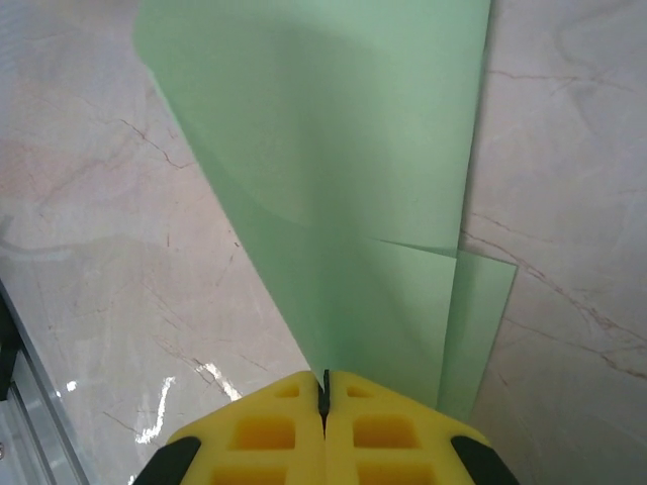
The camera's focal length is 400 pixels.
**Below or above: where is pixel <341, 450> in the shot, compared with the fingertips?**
below

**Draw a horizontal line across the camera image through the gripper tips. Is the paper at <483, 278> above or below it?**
above

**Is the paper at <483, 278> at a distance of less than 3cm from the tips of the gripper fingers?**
no

